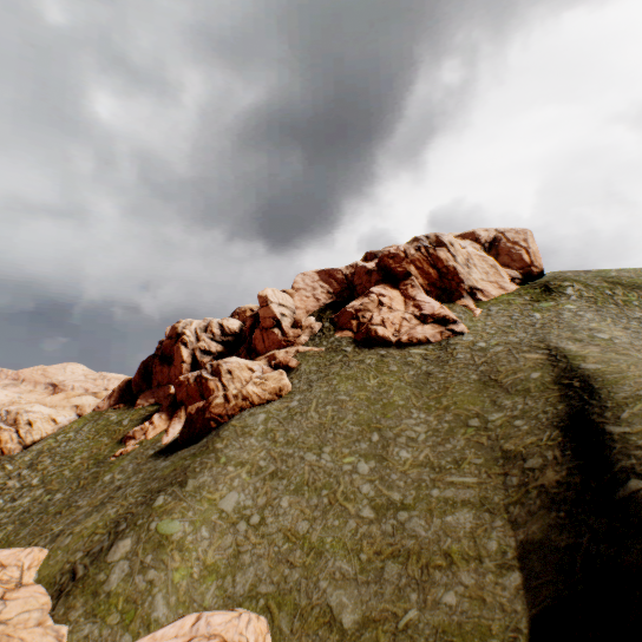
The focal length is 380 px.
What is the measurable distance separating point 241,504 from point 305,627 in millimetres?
8612

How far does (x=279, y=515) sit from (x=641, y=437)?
1901cm

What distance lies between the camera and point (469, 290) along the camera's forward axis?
51.0 meters

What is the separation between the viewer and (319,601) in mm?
17868

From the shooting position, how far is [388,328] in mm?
44141

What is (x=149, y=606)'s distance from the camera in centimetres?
1848

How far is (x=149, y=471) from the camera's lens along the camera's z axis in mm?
31255

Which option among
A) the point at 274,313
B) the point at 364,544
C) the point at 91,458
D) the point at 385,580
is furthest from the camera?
the point at 274,313

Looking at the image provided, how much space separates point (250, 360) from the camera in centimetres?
5096

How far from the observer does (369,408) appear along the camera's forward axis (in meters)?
32.2

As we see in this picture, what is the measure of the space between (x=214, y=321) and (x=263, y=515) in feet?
130

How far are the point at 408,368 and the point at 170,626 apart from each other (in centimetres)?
2722

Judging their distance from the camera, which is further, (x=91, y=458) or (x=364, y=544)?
(x=91, y=458)

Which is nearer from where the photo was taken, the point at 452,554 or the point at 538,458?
the point at 452,554

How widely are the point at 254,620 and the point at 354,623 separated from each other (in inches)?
174

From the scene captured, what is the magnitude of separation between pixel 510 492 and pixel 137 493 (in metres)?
24.4

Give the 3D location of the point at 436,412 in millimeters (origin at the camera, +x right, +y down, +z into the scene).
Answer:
(8947, 7135, 30047)

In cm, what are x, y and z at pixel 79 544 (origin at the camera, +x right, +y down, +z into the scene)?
(-1492, 1379, 2354)

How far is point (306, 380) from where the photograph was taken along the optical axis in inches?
1515

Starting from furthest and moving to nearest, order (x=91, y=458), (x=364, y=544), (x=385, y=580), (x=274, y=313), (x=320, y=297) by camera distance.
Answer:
(x=320, y=297), (x=274, y=313), (x=91, y=458), (x=364, y=544), (x=385, y=580)

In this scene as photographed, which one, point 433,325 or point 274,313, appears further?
point 274,313

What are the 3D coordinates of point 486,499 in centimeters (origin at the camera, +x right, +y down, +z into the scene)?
(871, 941, 2051)

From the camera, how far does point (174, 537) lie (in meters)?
21.9
